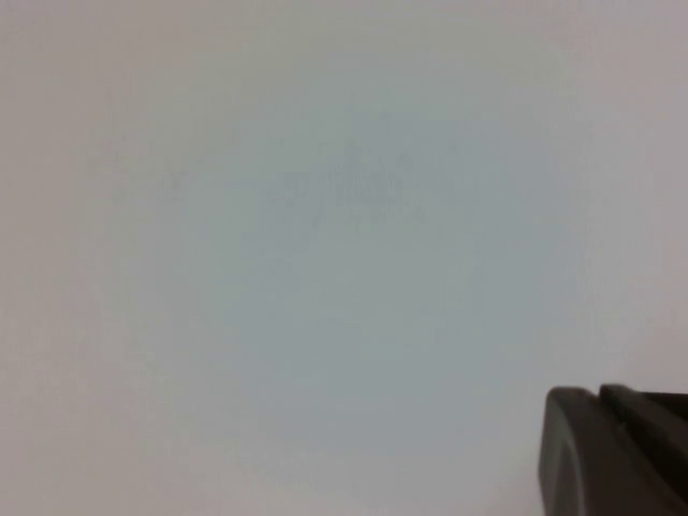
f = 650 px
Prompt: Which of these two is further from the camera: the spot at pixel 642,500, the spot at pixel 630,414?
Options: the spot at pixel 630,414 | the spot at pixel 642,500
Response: the spot at pixel 630,414

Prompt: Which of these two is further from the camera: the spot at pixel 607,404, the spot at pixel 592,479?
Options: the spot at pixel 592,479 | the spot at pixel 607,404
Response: the spot at pixel 607,404

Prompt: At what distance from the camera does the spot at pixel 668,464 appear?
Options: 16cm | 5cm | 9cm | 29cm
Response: 9cm

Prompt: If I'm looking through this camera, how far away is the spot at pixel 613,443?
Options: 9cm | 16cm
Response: 9cm

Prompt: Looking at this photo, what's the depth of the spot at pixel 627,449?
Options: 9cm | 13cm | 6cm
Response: 9cm

